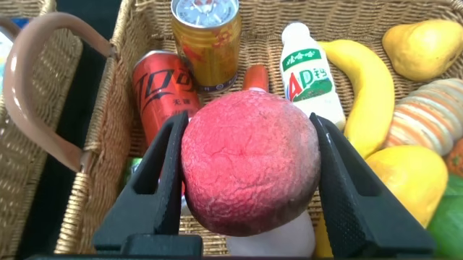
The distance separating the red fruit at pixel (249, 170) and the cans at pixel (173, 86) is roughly 0.144 metres.
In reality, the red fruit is 0.060 metres wide.
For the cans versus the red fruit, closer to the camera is the red fruit.
